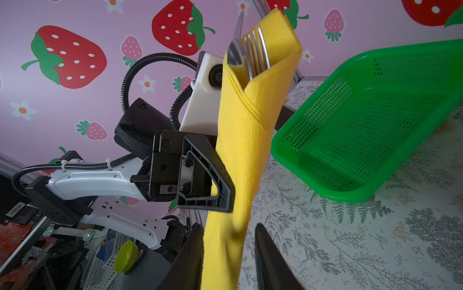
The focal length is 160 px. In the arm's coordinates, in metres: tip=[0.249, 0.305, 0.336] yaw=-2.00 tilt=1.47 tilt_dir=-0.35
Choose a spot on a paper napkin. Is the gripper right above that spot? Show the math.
Paper napkin: pixel (243, 140)
Spot straight below the gripper: (235, 240)
Error right in the image ≈ 0.033 m
Error up in the image ≈ 0.027 m
Image right, in the arm's axes = (cos(yaw), sin(yaw)) = (cos(-2.00), sin(-2.00)) = (-0.416, -0.909)
Image up, in the arm's axes = (-sin(yaw), cos(yaw)) = (0.909, -0.416)
Move = error right × image right + error up × image up = 0.033 × (-0.416, -0.909) + 0.027 × (0.909, -0.416) = (0.011, -0.041) m
New position = tip + move = (0.249, 0.305) + (0.011, -0.041) = (0.260, 0.264) m
Distance to move = √(0.011² + (-0.041)²) = 0.042 m
Lined up (within 0.02 m)? 0.042 ≥ 0.02, so no
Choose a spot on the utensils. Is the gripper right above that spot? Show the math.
Utensils: pixel (250, 55)
Spot straight below the gripper: (235, 240)
Error right in the image ≈ 0.059 m
Error up in the image ≈ 0.053 m
Image right, in the arm's axes = (cos(yaw), sin(yaw)) = (cos(-2.00), sin(-2.00)) = (-0.416, -0.909)
Image up, in the arm's axes = (-sin(yaw), cos(yaw)) = (0.909, -0.416)
Move = error right × image right + error up × image up = 0.059 × (-0.416, -0.909) + 0.053 × (0.909, -0.416) = (0.024, -0.076) m
New position = tip + move = (0.249, 0.305) + (0.024, -0.076) = (0.273, 0.229) m
Distance to move = √(0.024² + (-0.076)²) = 0.080 m
Lined up (within 0.02 m)? 0.080 ≥ 0.02, so no
